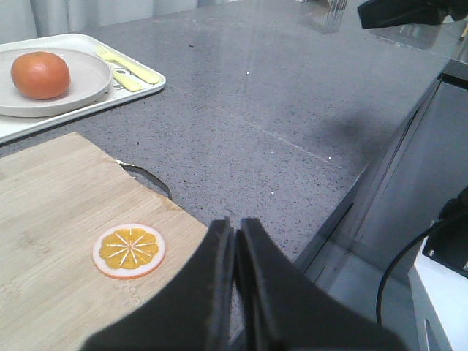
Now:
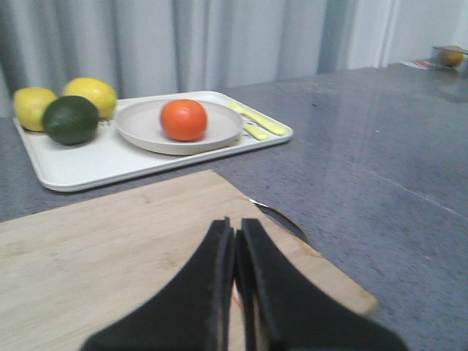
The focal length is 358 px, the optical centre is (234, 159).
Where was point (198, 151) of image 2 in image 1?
[62, 111]
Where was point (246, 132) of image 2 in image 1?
[117, 83]
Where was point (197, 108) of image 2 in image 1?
[55, 62]
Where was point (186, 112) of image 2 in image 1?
[42, 67]
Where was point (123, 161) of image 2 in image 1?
out of view
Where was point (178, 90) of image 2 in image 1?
[38, 33]
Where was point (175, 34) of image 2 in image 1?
out of view
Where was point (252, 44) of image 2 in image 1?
out of view
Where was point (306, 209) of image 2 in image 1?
[174, 162]
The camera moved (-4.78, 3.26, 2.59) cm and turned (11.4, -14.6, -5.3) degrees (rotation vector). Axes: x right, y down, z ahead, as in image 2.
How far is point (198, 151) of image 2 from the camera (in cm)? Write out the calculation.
In image 1: (62, 111)
Lens distortion: small
Corrected for the turn = (62, 111) rotated by (-11.4, 14.6, 5.3) degrees = (167, 174)
Disparity in x = 167 - 198 = -31 px
Pixels from centre = 167 - 234 = -67 px
Depth = (focal length · move right - pixels from centre · move ahead) / disparity = (358 · (-4.78) - (-67) · 2.59) / (-31) = (-1711.24 - (-173.53)) / (-31) = -1537.71 / (-31) = 49.6 cm
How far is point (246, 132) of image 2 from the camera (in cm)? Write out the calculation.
In image 1: (117, 83)
Lens distortion: small
Corrected for the turn = (117, 83) rotated by (-11.4, 14.6, 5.3) degrees = (218, 152)
Disparity in x = 218 - 246 = -28 px
Pixels from centre = 218 - 234 = -16 px
Depth = (focal length · move right - pixels from centre · move ahead) / disparity = (358 · (-4.78) - (-16) · 2.59) / (-28) = (-1711.24 - (-41.44)) / (-28) = -1669.8 / (-28) = 59.6 cm
